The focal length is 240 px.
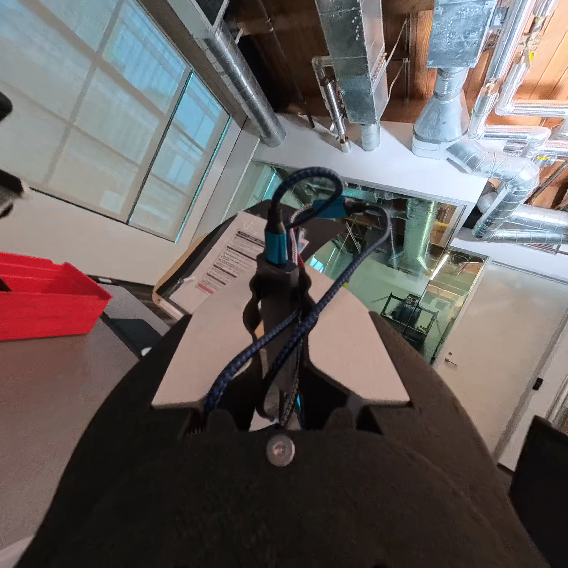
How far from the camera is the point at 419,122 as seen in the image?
227.3 cm

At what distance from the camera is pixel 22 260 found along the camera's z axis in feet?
1.78

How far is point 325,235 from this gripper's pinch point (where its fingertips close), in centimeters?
46.1

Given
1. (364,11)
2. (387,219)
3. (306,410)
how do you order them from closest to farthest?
1. (306,410)
2. (387,219)
3. (364,11)

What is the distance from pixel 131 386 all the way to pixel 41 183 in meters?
3.26

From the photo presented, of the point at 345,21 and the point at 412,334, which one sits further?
the point at 412,334

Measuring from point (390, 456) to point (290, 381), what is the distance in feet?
0.30

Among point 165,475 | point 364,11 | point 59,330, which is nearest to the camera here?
point 165,475

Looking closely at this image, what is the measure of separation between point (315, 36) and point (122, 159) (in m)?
2.49

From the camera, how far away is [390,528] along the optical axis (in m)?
0.04

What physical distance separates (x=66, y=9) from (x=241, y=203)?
2.40 meters

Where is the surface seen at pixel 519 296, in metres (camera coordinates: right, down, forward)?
(3.053, 0.167, 3.095)

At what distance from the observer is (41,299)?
430 mm

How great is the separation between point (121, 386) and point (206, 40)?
125.50 inches

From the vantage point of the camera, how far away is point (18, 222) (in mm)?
2164

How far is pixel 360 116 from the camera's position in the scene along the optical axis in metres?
2.37

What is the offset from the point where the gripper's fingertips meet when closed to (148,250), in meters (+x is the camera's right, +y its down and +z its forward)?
(-1.839, -0.450, 3.094)

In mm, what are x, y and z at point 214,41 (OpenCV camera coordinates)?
(-650, -2250, 2214)

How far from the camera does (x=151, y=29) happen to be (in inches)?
96.12

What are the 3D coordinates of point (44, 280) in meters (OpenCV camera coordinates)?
(-0.588, -0.008, 0.585)

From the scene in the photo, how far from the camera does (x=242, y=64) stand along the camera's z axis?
2509mm

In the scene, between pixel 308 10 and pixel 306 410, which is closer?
pixel 306 410

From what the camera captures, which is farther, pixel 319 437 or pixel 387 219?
pixel 387 219

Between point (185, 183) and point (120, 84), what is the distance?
1152mm

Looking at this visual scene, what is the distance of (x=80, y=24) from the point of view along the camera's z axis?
2.06 m

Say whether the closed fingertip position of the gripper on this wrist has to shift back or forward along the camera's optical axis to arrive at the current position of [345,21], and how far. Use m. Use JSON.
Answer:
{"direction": "forward", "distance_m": 1.454}

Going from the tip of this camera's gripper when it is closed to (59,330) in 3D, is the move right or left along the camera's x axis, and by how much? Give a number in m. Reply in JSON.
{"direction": "left", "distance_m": 0.457}
